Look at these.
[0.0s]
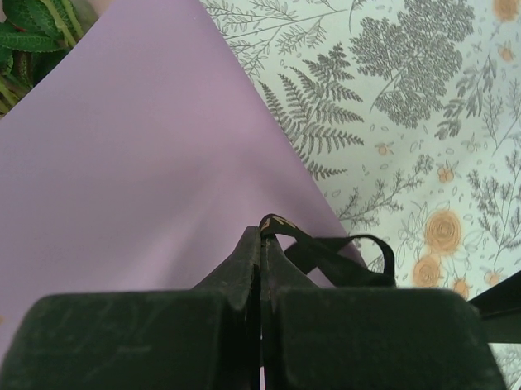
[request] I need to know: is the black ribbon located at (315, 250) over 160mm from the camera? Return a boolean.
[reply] True
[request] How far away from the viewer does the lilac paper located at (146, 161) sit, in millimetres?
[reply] About 195mm from the camera.
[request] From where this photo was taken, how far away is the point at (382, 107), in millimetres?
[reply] 284mm, roughly.
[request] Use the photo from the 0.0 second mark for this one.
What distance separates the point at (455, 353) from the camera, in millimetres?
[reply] It's roughly 29mm from the lens.
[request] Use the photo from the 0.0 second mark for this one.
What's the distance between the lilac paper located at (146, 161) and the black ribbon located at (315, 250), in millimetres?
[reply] roughly 124mm
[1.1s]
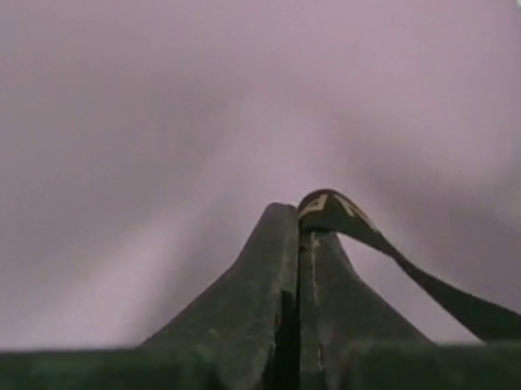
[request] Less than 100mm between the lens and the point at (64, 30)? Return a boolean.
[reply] False
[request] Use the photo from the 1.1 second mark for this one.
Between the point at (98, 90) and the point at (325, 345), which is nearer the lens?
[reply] The nearer one is the point at (325, 345).
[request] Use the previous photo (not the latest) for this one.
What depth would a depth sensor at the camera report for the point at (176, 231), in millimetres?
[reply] Roughly 199mm.
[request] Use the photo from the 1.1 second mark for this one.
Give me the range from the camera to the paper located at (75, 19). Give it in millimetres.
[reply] Around 184mm.
